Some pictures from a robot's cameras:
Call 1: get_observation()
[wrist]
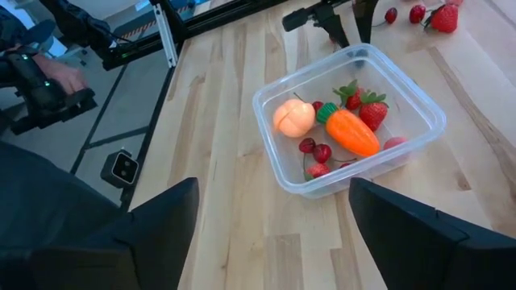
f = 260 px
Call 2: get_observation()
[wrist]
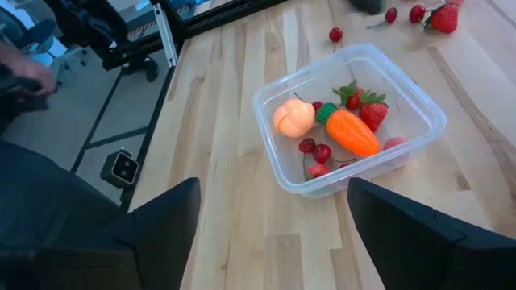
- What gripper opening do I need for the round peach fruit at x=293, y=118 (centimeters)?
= 5.4
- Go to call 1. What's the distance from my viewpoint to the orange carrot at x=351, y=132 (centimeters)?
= 30.0
